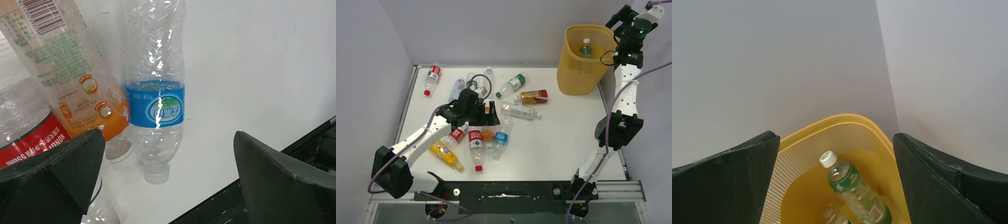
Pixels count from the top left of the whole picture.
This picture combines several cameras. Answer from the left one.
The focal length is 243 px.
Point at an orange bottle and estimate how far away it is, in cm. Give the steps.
Location: (55, 50)
Edge pixels: (23, 63), (84, 22)
Apparent size = sqrt((84 - 23)**2 + (63 - 22)**2) = 73 px
Real size ~ 6.0 cm
Depth = focal length * real size / apparent size = 243 * 6.0 / 73 = 20.0 cm
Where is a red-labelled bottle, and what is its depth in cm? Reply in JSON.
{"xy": [14, 128], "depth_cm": 19.3}
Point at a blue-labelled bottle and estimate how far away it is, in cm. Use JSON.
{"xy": [154, 83], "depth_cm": 27.3}
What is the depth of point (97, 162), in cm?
13.9
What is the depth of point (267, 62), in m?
0.386
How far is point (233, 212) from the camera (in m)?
0.436
